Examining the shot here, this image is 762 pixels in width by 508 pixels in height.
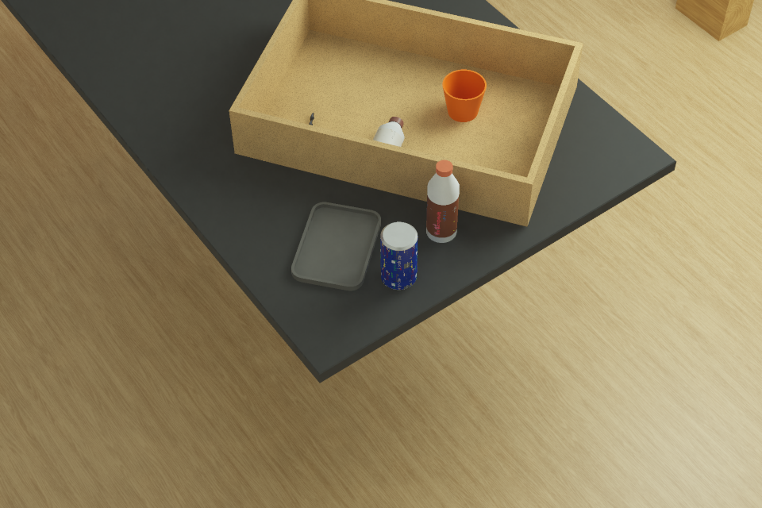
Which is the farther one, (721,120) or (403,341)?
(721,120)

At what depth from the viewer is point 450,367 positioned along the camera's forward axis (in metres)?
3.051

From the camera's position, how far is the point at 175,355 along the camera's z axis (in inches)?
121.12

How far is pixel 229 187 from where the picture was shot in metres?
2.589

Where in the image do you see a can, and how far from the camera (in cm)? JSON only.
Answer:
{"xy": [398, 255], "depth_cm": 234.7}

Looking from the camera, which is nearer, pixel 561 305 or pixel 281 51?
pixel 281 51

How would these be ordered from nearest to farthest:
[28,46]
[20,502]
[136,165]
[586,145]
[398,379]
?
[586,145] → [20,502] → [398,379] → [136,165] → [28,46]

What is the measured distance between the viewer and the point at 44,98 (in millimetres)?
3611

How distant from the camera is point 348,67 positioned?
2796 millimetres

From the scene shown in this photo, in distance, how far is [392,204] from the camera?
2.559m

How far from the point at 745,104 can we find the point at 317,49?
134.4 centimetres

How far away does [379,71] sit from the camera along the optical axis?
278.6 centimetres

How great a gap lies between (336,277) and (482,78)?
535 mm

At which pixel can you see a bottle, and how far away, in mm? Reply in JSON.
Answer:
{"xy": [442, 204], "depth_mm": 2413}

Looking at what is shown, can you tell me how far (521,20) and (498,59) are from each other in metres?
1.088

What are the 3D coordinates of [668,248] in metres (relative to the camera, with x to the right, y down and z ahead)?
(0.707, -0.013, 3.267)

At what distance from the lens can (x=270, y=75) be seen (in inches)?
106.03

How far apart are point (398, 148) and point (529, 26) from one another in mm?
1424

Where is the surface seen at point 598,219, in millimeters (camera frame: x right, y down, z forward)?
(545, -86, 3328)
